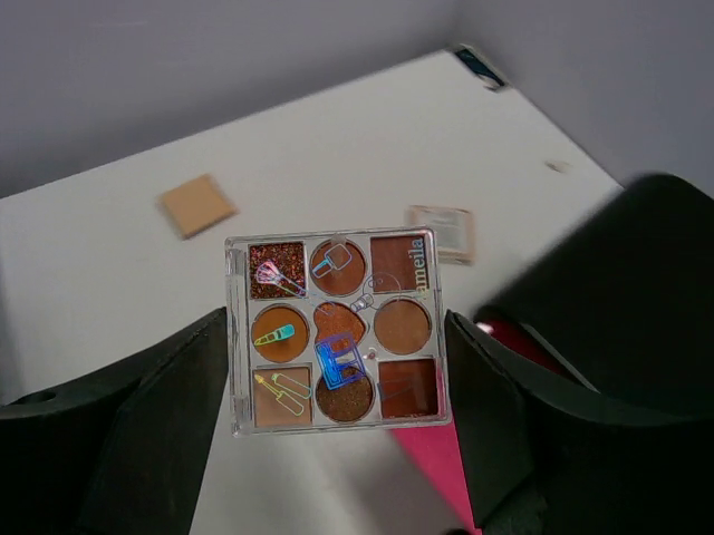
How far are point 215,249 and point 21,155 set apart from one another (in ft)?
0.872

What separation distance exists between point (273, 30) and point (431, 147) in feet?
0.821

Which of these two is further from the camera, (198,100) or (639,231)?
(198,100)

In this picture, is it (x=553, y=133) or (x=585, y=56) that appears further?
(x=553, y=133)

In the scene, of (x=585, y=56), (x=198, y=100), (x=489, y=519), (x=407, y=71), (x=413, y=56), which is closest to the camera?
(x=489, y=519)

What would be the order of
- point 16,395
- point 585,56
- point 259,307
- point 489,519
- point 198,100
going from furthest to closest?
point 198,100 → point 585,56 → point 16,395 → point 259,307 → point 489,519

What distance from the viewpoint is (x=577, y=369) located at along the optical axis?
24.2cm

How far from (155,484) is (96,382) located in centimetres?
2.6

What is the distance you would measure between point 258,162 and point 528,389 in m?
0.517

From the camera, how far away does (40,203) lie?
503 millimetres

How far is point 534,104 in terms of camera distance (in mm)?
623

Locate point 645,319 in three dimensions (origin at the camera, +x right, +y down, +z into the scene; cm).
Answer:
(17.2, 2.7, 25.9)

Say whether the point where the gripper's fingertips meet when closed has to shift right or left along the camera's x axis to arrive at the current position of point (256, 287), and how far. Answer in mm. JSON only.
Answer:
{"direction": "left", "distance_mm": 25}

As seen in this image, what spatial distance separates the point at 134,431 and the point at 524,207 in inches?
20.73

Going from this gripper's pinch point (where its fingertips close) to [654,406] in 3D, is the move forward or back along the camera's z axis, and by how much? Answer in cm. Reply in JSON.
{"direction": "forward", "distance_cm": 8.4}

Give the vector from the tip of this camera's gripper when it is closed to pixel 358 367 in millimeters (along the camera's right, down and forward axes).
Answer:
(7, 12, -17)

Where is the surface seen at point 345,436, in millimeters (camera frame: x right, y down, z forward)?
(-11, 146, 393)

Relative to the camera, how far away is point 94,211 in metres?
0.501

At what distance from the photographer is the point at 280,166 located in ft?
1.793

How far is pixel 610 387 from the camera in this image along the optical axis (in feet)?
0.780

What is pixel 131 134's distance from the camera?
1.829 feet

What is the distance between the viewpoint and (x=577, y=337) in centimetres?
25.2

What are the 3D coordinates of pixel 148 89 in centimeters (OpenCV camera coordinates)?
(-25.4, -22.5, 52.7)

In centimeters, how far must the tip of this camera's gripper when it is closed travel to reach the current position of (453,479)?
17.8

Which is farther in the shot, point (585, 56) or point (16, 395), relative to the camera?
point (585, 56)

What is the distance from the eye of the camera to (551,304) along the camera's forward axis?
0.263m

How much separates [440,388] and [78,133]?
1.875 feet
